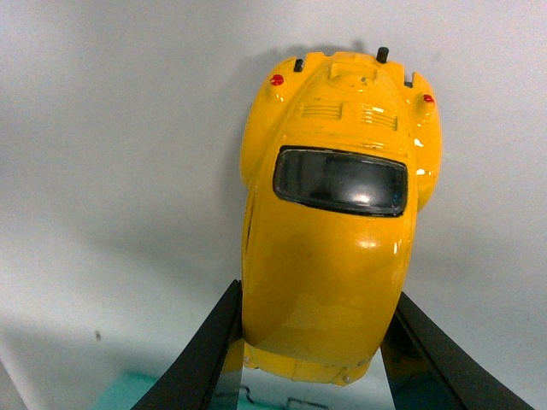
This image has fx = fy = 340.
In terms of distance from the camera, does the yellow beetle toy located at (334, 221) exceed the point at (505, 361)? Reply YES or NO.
NO
